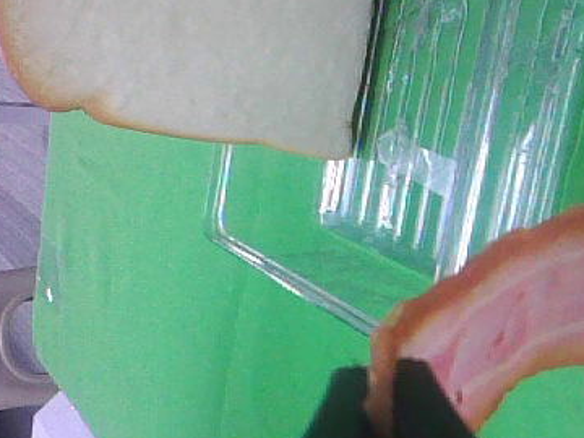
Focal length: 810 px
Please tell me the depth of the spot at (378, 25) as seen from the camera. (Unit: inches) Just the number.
12.1
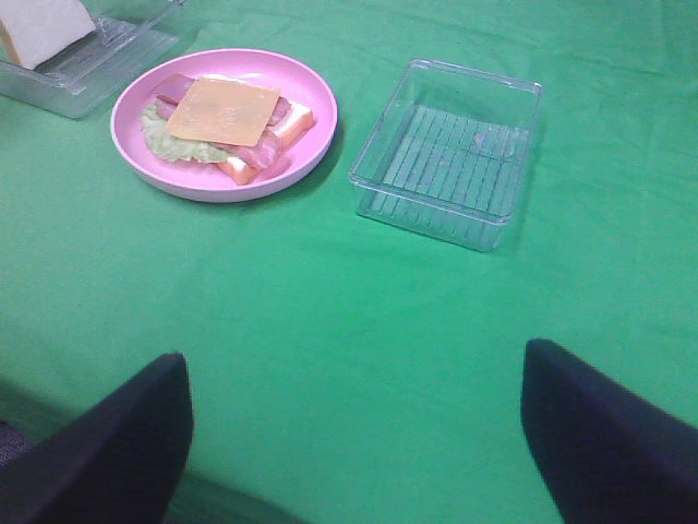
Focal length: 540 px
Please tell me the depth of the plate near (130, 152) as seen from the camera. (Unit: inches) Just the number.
19.0
